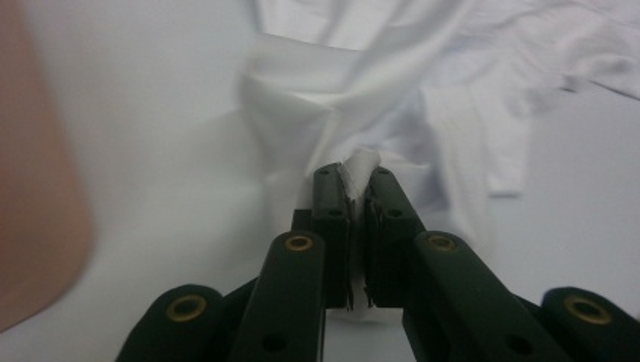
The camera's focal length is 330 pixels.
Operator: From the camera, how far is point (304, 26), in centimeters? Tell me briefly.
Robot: The camera sees point (304, 26) at a depth of 20.7 centimeters.
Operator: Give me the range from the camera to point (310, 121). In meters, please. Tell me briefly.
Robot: Point (310, 121) sits 0.140 meters from the camera.
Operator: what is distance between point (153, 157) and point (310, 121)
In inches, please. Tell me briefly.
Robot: The direct distance between point (153, 157) and point (310, 121) works out to 3.2 inches.
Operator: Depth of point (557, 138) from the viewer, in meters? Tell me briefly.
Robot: Point (557, 138) lies at roughly 0.179 meters from the camera.
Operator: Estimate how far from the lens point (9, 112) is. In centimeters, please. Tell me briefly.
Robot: The camera sees point (9, 112) at a depth of 16.6 centimeters.
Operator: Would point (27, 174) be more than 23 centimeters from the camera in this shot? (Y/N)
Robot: N
